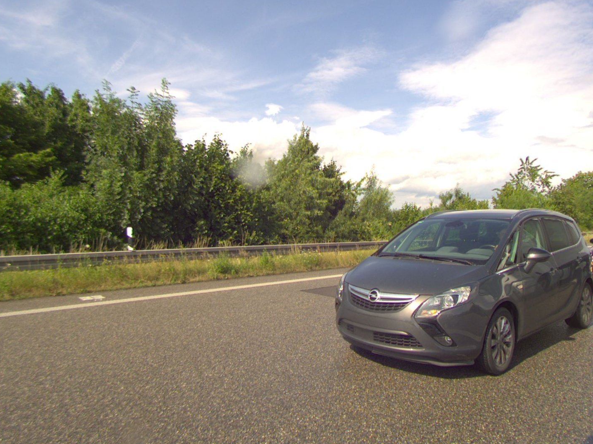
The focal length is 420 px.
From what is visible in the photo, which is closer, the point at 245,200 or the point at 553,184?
the point at 245,200

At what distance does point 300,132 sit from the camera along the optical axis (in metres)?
20.4

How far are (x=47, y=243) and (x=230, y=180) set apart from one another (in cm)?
613

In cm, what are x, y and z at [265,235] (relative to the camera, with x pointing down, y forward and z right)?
(53, 1691, -126)

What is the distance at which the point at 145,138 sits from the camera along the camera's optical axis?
13585 millimetres

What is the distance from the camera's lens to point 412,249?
5.40m

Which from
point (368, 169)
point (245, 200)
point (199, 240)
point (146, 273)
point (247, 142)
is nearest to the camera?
point (146, 273)

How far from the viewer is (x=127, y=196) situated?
41.1ft

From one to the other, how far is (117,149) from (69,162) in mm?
5889

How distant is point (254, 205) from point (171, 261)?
5790 mm

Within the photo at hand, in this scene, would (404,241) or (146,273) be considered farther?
(146,273)

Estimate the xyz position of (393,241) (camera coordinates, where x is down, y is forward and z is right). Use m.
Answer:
(0.25, 5.44, 1.27)

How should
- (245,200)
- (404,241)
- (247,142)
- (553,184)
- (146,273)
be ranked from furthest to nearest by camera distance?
(553,184)
(247,142)
(245,200)
(146,273)
(404,241)

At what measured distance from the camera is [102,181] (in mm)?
12264

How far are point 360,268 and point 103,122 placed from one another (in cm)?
1149

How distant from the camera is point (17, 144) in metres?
15.8

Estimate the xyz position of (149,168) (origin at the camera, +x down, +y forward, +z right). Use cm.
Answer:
(-161, 1298, -458)

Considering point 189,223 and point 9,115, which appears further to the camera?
point 9,115

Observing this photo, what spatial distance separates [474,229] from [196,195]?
1038 centimetres

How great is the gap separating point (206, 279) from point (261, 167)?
13.4 meters

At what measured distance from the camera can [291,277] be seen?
1096cm

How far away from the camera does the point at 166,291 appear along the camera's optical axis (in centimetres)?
879

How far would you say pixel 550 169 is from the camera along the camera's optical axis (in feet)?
155
